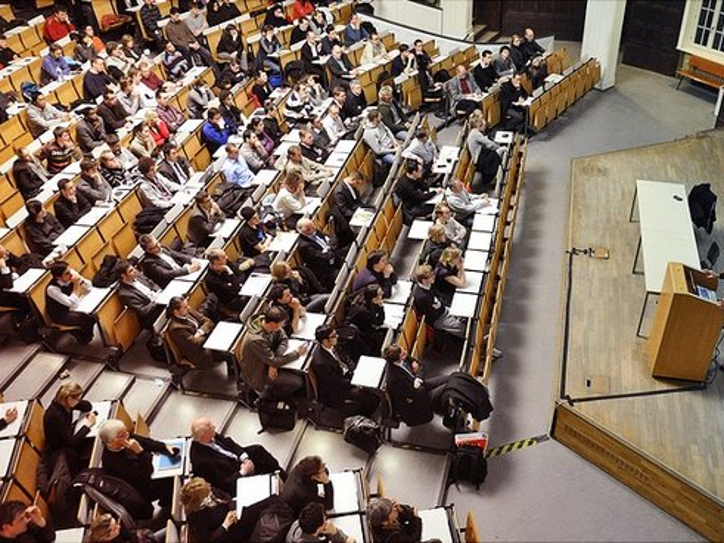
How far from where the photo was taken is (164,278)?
6.74 metres

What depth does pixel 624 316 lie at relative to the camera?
7.19 metres

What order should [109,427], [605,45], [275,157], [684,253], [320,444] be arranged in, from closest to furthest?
1. [109,427]
2. [320,444]
3. [684,253]
4. [275,157]
5. [605,45]

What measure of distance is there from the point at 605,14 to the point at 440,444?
33.2 feet

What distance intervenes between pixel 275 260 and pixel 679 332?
3884mm

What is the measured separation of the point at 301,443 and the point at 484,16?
1315cm

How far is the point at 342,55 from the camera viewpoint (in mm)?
11951

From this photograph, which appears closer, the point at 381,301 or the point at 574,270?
the point at 381,301

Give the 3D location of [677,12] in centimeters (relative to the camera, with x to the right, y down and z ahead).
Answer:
(626, -513, 1333)

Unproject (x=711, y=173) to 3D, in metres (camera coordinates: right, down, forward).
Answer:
(5.13, -1.44, 9.86)

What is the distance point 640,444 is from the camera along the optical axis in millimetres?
5711

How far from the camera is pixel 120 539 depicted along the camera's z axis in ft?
14.6

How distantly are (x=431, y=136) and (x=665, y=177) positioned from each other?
11.3ft

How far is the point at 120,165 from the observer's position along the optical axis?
26.9 feet

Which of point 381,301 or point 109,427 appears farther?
point 381,301

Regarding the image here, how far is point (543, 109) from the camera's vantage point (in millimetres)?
11281

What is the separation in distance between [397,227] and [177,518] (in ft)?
14.9

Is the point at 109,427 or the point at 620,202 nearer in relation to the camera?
the point at 109,427

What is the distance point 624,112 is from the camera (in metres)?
12.2

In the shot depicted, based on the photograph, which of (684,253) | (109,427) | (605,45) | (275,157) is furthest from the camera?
(605,45)

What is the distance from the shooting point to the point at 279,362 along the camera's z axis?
5752 mm

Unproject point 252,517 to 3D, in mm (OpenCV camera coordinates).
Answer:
(-715, 1612, 4490)

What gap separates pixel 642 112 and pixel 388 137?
5362 mm
